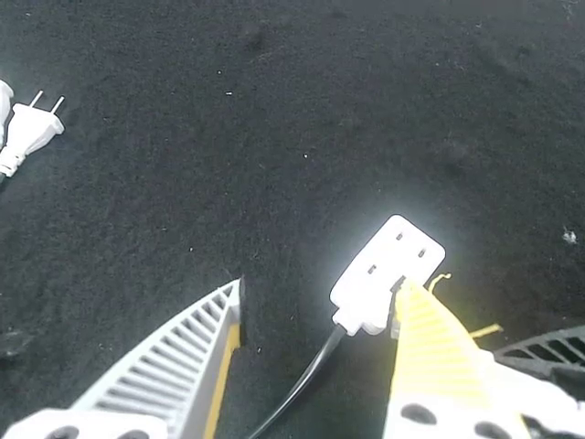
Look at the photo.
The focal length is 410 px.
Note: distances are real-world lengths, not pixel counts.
What's the spatial distance between the spot at (35, 243) and the spot at (401, 99)? Round it. 22 cm
Depth of the spot at (548, 367) from the viewer? Round it. 11 cm
Which of the spot at (35, 113) and the spot at (100, 394) is the camera farther from? The spot at (35, 113)
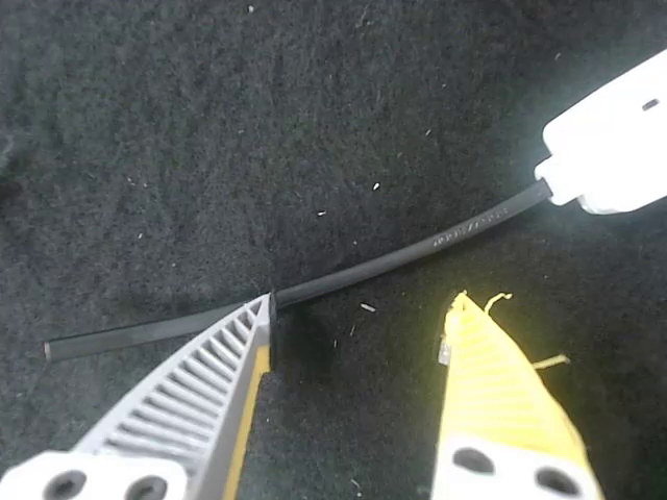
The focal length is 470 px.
What's the spatial distance between the spot at (79, 402) and the spot at (371, 169)? Round it. 10 cm
Depth of the spot at (371, 169) from the viewer? Round it. 13 cm
